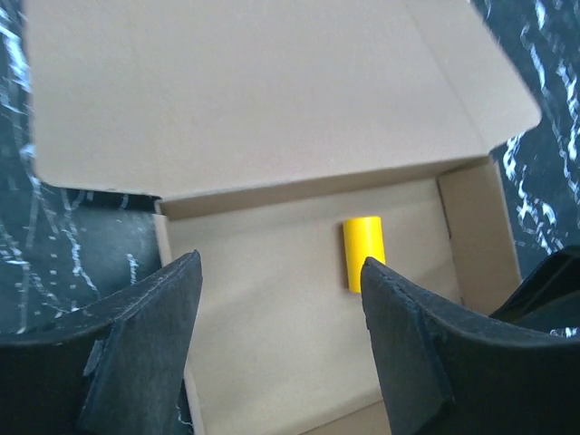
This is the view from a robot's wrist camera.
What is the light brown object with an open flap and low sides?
An open cardboard box.
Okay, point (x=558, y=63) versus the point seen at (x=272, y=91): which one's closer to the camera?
the point seen at (x=272, y=91)
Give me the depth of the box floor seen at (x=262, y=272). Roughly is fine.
270 mm
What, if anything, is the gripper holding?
The gripper does not appear to be holding anything.
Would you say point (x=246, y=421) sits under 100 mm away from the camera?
no
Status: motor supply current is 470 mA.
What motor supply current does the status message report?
The reported motor supply current is 470 mA.
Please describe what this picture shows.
The picture shows two dark gripper fingers above an open cardboard box containing a small yellow object, on a dark surface with pale, marble-like veining.
